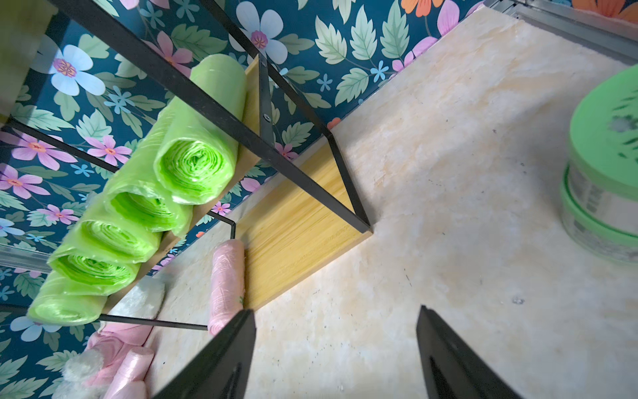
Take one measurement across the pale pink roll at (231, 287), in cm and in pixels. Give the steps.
Real span: about 4.7 cm
Edge pixels: (212, 286), (244, 288)
Apparent span = sqrt((244 - 212)^2 + (288 - 286)^2) = 32 px
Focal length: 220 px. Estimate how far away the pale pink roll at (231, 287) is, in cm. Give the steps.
Distance from the camera = focal length * real span / apparent span = 220 * 4.7 / 32 = 32.3 cm
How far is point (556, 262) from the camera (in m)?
0.169
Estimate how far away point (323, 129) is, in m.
0.397
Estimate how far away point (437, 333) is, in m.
0.082
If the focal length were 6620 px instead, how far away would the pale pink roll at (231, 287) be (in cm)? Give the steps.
Distance from the camera = focal length * real span / apparent span = 6620 * 4.7 / 32 = 972.3 cm
